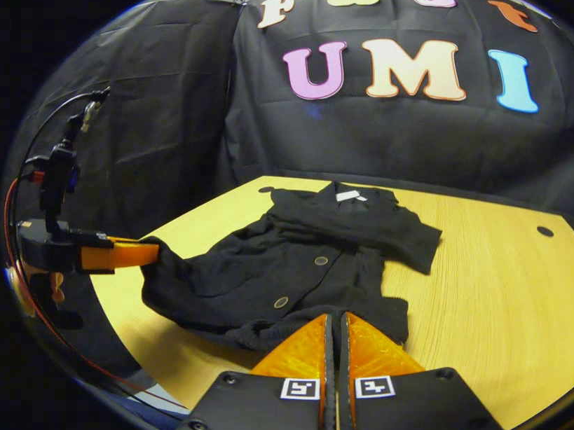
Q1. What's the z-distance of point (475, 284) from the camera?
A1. 23.2 cm

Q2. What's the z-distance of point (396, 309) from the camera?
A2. 21.9 cm

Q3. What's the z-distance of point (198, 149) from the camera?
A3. 102.1 cm

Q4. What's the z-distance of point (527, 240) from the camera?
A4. 27.4 cm

